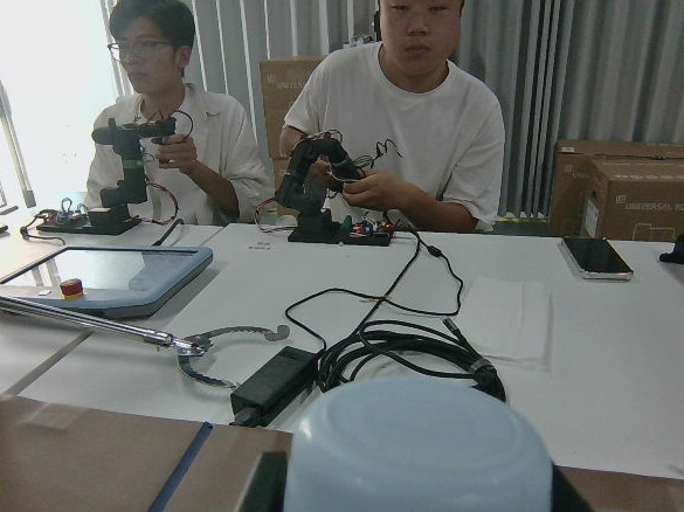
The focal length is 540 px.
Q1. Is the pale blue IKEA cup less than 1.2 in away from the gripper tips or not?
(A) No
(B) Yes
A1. (A) No

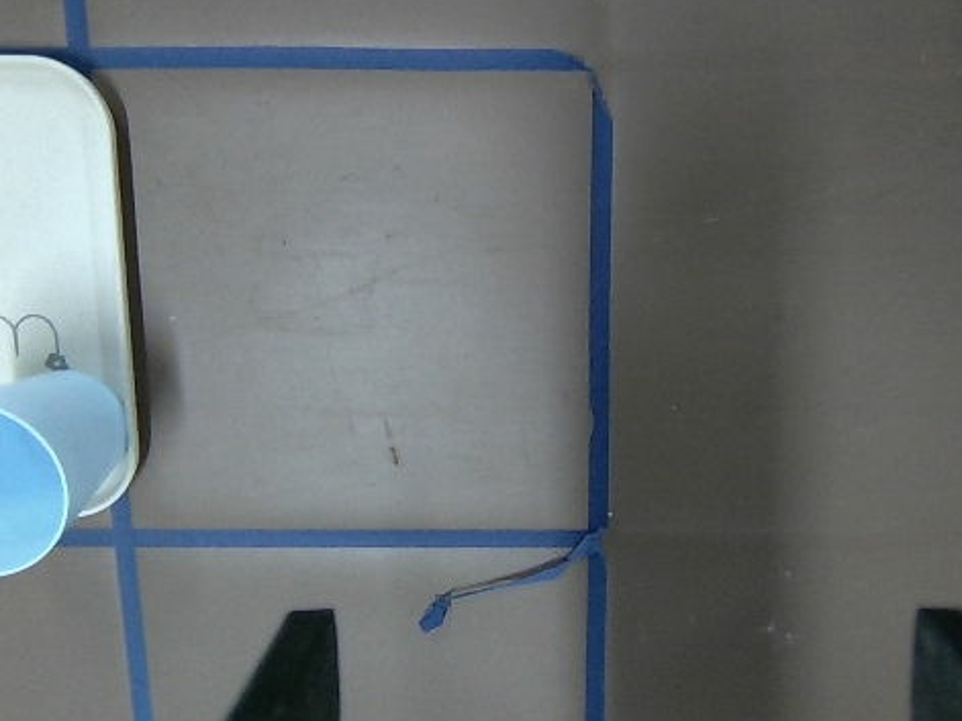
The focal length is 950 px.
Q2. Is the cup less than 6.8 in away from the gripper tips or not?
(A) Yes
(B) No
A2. (B) No

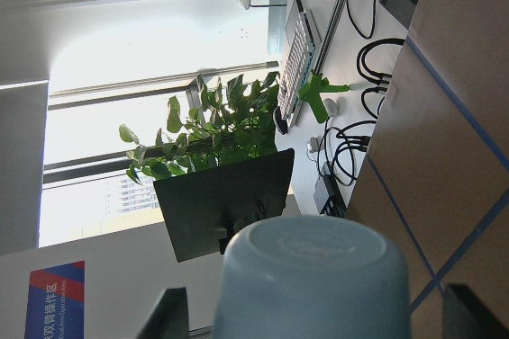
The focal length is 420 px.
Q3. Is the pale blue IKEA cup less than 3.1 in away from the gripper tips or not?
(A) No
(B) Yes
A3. (B) Yes

